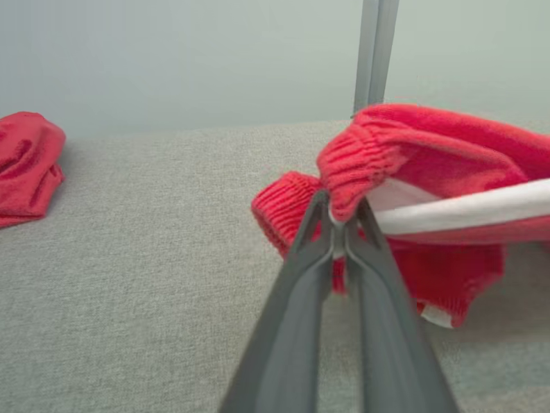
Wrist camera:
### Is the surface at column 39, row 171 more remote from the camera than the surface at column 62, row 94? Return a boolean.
false

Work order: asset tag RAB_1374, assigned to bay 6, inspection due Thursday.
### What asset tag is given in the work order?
RAB_1374

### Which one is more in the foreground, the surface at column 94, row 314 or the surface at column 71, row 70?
Going with the surface at column 94, row 314.

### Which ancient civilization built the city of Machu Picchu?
Machu Picchu was built by the Inca.

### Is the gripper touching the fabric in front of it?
Yes, the gripper's jaws are closed on the fabric.

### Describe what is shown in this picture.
A dark two-fingered gripper holds the ribbed edge of a red piece of clothing with a white stripe on a grey surface, with more red fabric at the left edge.

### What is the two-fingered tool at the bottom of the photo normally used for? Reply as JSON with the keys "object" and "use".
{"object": "gripper", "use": "grasping and moving things"}

